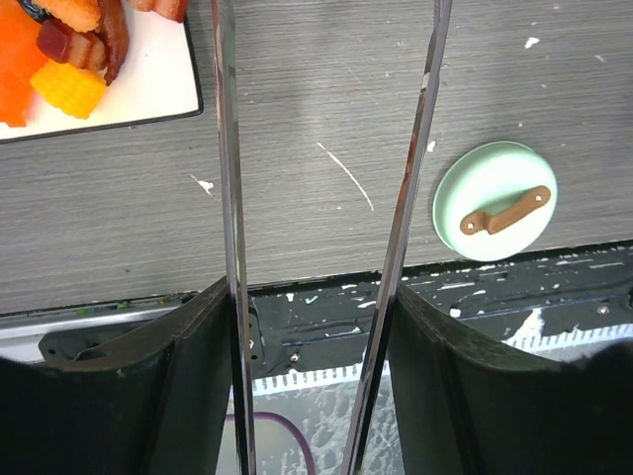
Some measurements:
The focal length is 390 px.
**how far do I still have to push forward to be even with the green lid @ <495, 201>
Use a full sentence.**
Counting only the direction the gripper points, the green lid @ <495, 201> is ahead of the jaw tips by 0.15 m.

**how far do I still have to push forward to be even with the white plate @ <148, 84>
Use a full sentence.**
Counting only the direction the gripper points, the white plate @ <148, 84> is ahead of the jaw tips by 0.16 m.

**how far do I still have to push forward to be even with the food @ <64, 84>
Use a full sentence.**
Counting only the direction the gripper points, the food @ <64, 84> is ahead of the jaw tips by 0.14 m.

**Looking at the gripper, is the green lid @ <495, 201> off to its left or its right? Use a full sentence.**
Compared with the jaws, the green lid @ <495, 201> is off to the right.

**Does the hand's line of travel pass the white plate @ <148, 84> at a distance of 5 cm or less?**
No.

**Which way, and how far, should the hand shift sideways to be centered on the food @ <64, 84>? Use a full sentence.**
The lateral offset of the food @ <64, 84> from the gripper fingertips is 0.15 m left.

